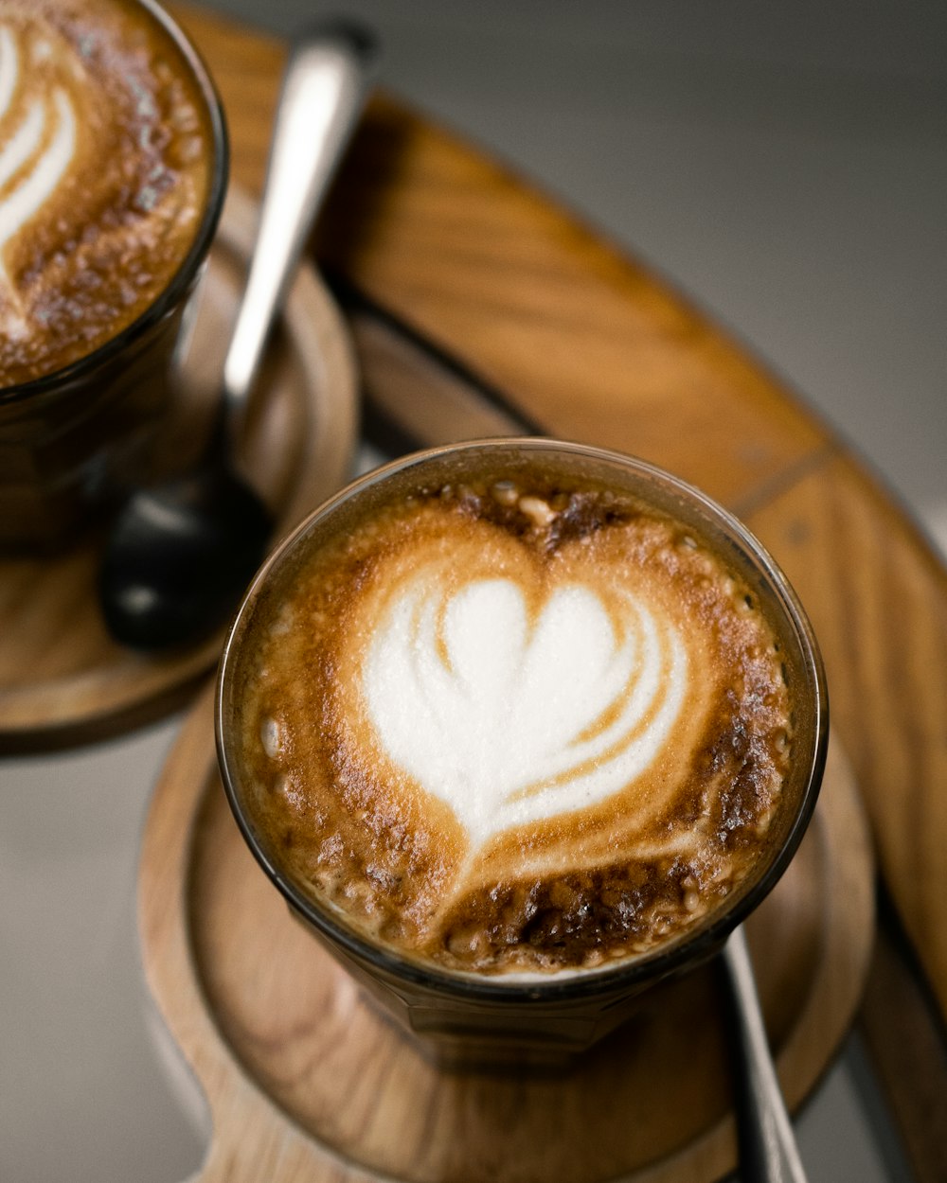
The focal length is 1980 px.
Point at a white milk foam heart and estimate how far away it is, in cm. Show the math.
Position in the image: (522, 697)
Edge pixels: (364, 692), (681, 699)
Apparent size = sqrt((681 - 364)^2 + (699 - 692)^2) = 317 px
Physical size: about 4.6 cm
Depth = focal length * physical size / apparent size = 1980 * 4.6 / 317 = 28.7 cm
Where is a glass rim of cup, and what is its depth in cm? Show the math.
Position in the image: (621, 965)
Edge pixels: (370, 961), (754, 535)
Apparent size = sqrt((754 - 370)^2 + (961 - 535)^2) = 574 px
Physical size: about 7.7 cm
Depth = focal length * physical size / apparent size = 1980 * 7.7 / 574 = 26.6 cm
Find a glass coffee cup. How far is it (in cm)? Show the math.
Position in the image: (596, 779)
Edge pixels: (477, 1068), (558, 443)
Apparent size = sqrt((558 - 477)^2 + (1068 - 443)^2) = 630 px
Physical size: about 9.0 cm
Depth = focal length * physical size / apparent size = 1980 * 9.0 / 630 = 28.3 cm
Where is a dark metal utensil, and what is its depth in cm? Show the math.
Position in the image: (213, 503)
Edge pixels: (151, 644), (346, 20)
Apparent size = sqrt((346 - 151)^2 + (644 - 20)^2) = 654 px
Physical size: about 11.7 cm
Depth = focal length * physical size / apparent size = 1980 * 11.7 / 654 = 35.4 cm
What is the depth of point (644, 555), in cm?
29.8
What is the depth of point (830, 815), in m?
0.328
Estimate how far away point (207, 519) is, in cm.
35.2
